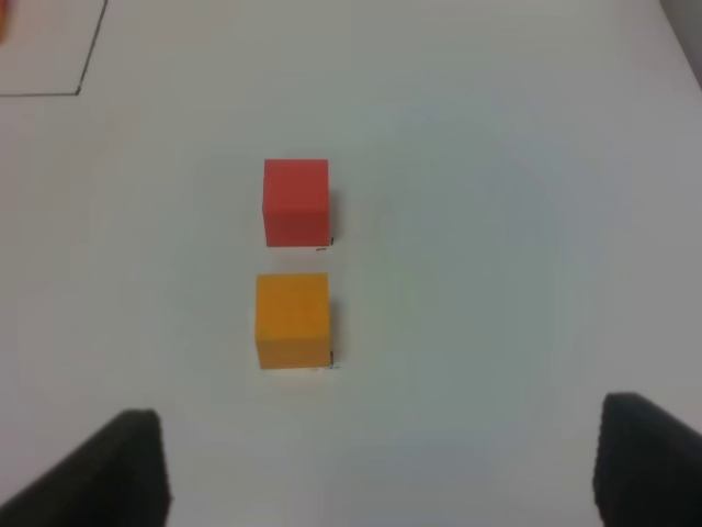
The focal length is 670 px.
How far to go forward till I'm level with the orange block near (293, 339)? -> 0.218 metres
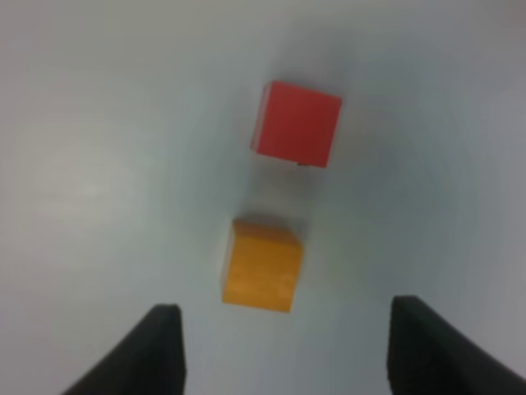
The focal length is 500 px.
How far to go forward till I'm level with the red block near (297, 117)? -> 0.174 metres
